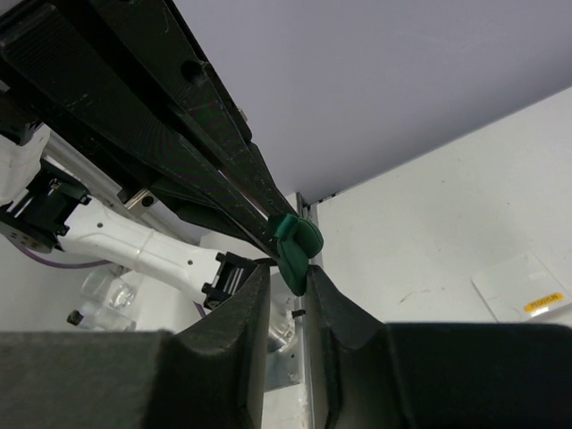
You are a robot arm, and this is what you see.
Prompt: what is distance of the dark green disc seen at 296,241 to the camera
Report lengths in inches. Answer in a sentence.
Response: Seen from the camera, the dark green disc seen at 296,241 lies at a depth of 5.1 inches.

Prompt: The spot at pixel 121,247 is how far from the camera in inches? Answer in a sentence.
Response: The range from the camera to the spot at pixel 121,247 is 16.9 inches.

Prompt: How far does the spot at pixel 288,368 lie from the point of view of this shot in inches? Answer in a sentence.
Response: The camera is separated from the spot at pixel 288,368 by 19.6 inches.

Prompt: Depth of the spot at pixel 287,245 from the viewer in inches? Answer in a sentence.
Response: From the viewpoint of this photo, the spot at pixel 287,245 is 4.9 inches away.

Prompt: How far is the spot at pixel 189,270 from where the picture was taken in inches? Answer in a sentence.
Response: In camera coordinates, the spot at pixel 189,270 has a depth of 17.4 inches.

